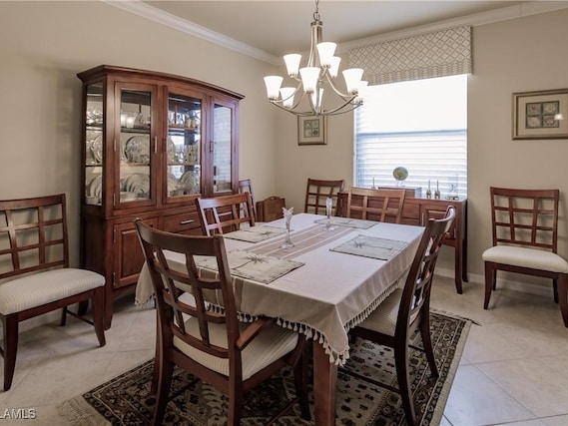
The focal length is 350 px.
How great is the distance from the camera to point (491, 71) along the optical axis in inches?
132

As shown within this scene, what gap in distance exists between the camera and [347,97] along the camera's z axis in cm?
241

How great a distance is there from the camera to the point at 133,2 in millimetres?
3045

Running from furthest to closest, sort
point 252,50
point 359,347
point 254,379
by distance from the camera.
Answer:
1. point 252,50
2. point 359,347
3. point 254,379

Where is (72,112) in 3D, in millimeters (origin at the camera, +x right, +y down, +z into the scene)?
(-1630, -777, 2738)

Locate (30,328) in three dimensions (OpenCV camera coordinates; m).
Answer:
(-1.85, 0.85, 2.60)

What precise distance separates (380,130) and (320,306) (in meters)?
3.27

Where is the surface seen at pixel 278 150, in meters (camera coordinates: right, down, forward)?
(-0.08, -0.87, 4.88)

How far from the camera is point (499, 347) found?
91.2 inches

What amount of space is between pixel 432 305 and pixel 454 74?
2.25 m

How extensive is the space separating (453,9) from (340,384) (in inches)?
131

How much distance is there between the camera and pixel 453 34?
3449 millimetres

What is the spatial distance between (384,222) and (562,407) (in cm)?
143

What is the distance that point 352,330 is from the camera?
5.68ft

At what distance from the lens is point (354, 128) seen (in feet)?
13.8

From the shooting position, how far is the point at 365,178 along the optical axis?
4247 mm

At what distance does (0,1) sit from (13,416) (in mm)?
2513

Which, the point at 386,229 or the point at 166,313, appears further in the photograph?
the point at 386,229

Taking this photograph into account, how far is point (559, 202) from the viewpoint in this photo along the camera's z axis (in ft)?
10.1

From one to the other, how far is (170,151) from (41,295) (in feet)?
4.81

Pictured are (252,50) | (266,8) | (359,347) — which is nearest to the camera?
(359,347)

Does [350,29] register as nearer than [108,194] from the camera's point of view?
No

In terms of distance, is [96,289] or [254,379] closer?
[254,379]
